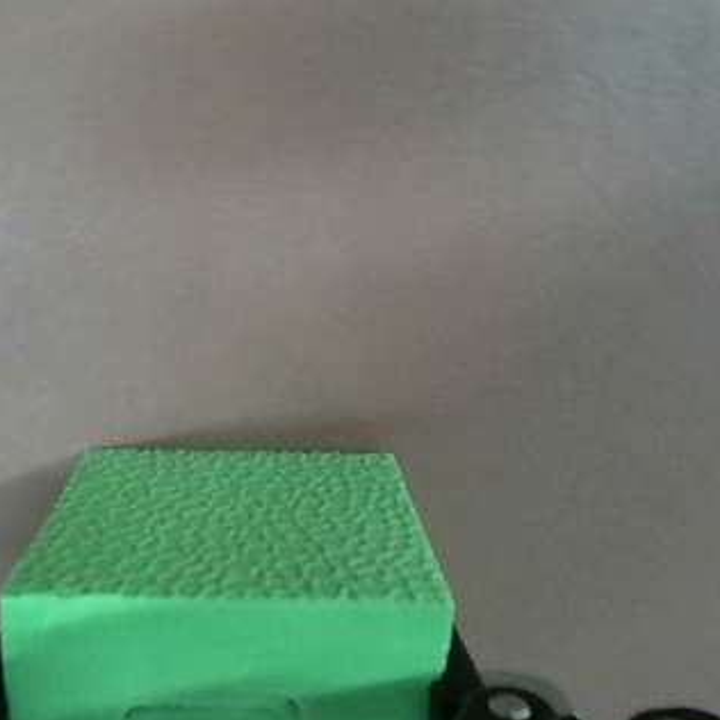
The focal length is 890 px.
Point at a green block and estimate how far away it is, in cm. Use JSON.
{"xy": [226, 620], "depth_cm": 11.4}
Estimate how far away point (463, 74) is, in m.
0.165
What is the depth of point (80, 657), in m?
0.113
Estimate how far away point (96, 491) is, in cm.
14.8
